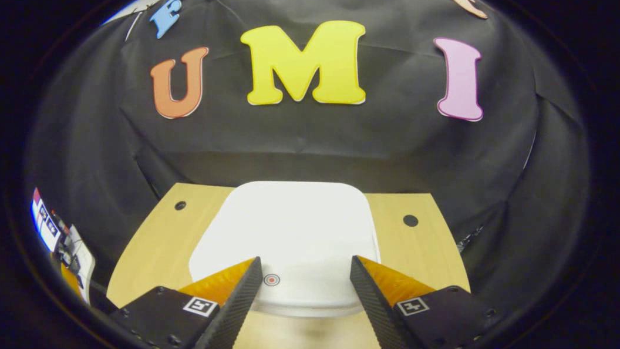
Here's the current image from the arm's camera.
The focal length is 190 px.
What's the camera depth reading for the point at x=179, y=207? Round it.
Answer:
59 cm
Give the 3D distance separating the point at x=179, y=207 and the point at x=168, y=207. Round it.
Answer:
7 cm
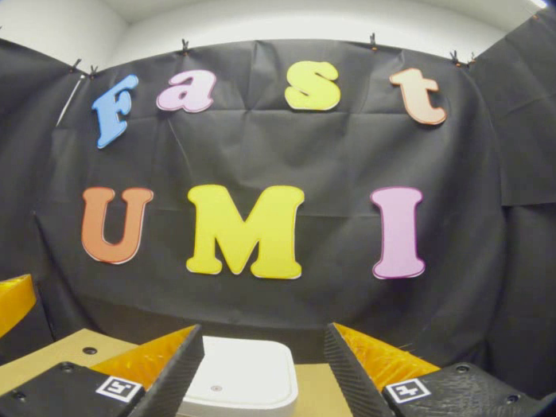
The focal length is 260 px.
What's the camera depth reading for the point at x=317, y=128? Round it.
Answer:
78 cm
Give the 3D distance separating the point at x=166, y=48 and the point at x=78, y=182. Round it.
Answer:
93 cm
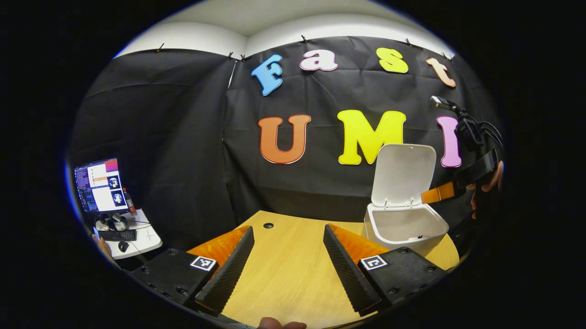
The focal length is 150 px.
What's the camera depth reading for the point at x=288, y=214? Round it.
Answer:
75 cm
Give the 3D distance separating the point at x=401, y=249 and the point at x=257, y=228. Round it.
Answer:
61 cm
